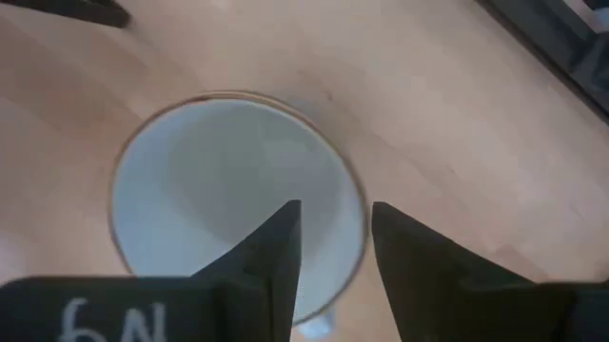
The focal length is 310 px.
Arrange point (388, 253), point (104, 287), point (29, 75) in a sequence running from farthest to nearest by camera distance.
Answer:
point (29, 75) → point (388, 253) → point (104, 287)

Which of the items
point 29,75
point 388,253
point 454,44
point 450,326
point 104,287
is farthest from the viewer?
point 29,75

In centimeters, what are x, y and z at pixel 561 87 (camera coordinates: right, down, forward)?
(16.0, -5.2, 18.9)

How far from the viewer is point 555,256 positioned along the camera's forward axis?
22.4 cm

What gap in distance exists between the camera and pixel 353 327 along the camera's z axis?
0.260 metres

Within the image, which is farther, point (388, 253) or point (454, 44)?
point (454, 44)

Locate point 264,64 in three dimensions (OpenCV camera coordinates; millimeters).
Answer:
(-26, -70, 201)

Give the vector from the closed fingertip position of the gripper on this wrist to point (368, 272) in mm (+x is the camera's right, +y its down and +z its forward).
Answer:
(40, 60, 132)

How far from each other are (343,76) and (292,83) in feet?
0.110

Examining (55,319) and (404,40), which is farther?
(404,40)

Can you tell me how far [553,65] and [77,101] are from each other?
31.1 cm

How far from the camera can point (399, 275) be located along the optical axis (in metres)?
0.082

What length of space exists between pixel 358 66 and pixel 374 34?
2.1 centimetres

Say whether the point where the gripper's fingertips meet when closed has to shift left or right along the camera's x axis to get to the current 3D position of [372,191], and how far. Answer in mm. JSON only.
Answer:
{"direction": "right", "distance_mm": 38}

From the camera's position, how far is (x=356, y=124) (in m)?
0.207

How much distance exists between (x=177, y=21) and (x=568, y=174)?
0.277 m

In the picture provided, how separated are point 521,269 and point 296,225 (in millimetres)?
224

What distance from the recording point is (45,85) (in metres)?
0.216

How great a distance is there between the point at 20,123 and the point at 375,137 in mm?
259

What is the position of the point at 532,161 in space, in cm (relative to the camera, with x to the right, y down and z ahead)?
(15.3, -0.7, 20.4)

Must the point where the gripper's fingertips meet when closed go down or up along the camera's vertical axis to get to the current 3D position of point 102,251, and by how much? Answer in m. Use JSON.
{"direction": "down", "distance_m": 0.048}

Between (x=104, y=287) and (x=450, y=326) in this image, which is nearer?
(x=104, y=287)

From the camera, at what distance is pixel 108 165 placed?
23.2 cm

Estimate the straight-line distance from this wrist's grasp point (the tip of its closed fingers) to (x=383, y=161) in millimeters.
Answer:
116

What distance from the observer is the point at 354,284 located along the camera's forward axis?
0.246 meters

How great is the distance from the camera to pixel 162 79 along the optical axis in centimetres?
20.9

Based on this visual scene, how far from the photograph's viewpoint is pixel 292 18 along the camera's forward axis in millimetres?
191
